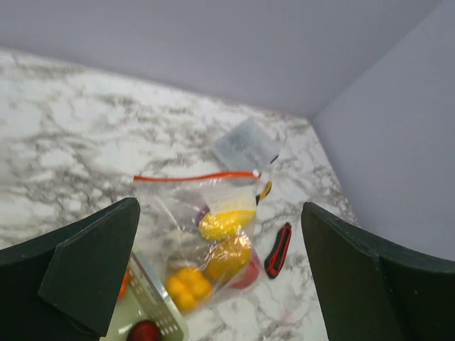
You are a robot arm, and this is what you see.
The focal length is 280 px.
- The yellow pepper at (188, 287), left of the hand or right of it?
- Left
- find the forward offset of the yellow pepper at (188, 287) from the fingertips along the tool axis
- 2.2 inches
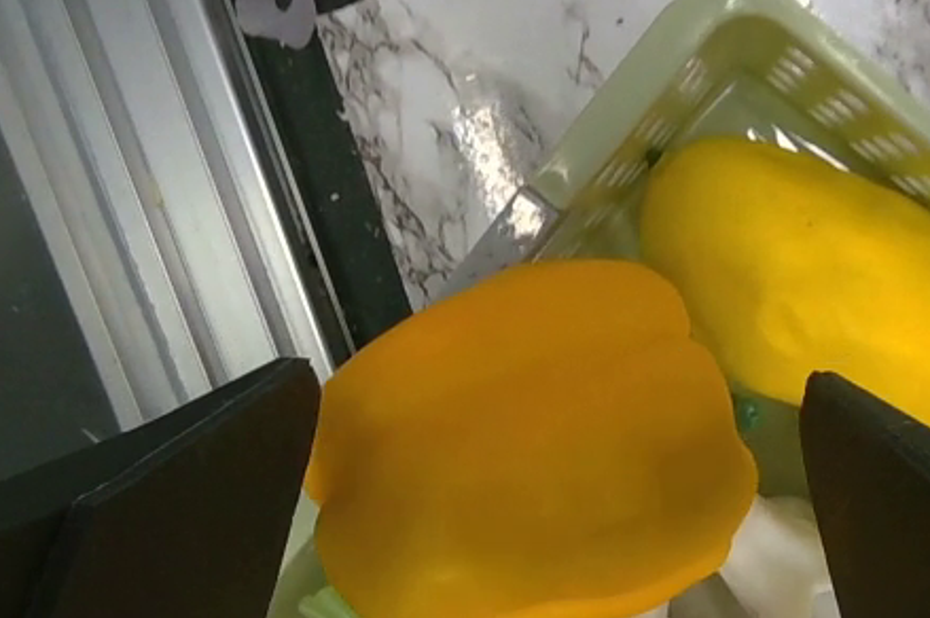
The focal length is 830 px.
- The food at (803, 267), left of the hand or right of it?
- Right
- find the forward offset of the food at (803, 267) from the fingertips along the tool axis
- 2.0 inches
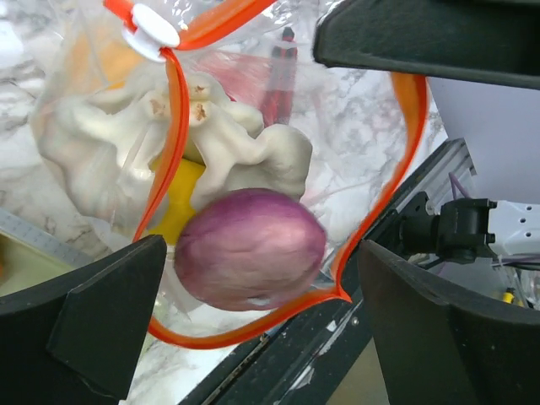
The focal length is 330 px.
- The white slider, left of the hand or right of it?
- Left
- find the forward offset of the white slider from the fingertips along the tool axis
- 1.1 inches
